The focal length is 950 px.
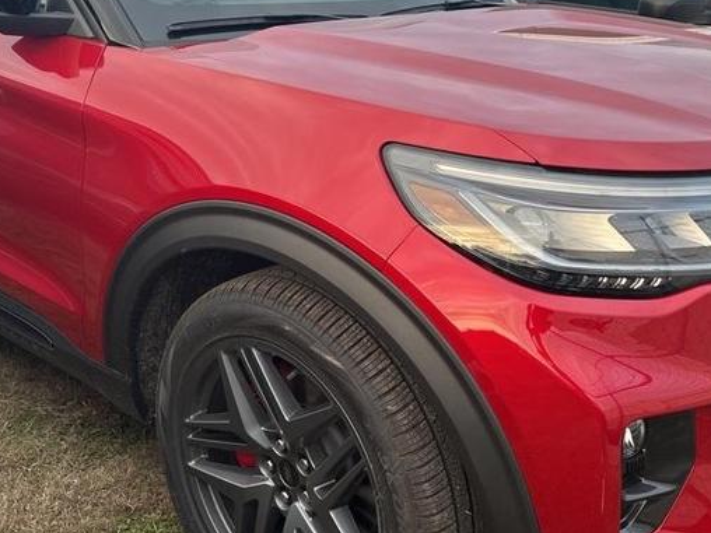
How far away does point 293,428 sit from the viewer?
1.84 meters

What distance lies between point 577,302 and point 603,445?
8.7 inches

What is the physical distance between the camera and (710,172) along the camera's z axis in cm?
154

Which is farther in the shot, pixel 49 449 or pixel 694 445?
pixel 49 449

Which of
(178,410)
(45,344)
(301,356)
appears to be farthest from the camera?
(45,344)

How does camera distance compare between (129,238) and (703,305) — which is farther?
(129,238)

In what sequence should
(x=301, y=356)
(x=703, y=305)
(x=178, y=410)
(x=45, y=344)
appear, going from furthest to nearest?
1. (x=45, y=344)
2. (x=178, y=410)
3. (x=301, y=356)
4. (x=703, y=305)

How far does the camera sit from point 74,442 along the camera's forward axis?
286cm

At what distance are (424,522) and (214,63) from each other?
1011 millimetres

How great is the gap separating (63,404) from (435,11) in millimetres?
1712

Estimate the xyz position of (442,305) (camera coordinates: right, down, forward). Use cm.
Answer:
(14, 6, 153)

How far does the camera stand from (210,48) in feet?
6.83

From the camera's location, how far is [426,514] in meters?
1.65

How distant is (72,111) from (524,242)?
1159 mm

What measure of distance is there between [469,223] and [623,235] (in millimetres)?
243

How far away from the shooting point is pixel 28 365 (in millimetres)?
3339

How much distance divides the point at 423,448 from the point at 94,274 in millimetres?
973

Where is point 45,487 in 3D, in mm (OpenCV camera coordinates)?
(-851, 605, 2624)

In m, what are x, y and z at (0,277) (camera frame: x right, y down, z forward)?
(-0.96, 0.03, 2.55)

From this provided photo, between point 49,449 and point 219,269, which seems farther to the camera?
point 49,449

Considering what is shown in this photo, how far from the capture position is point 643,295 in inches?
59.1

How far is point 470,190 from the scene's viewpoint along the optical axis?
1547 mm

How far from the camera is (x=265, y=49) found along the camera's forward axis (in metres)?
2.04
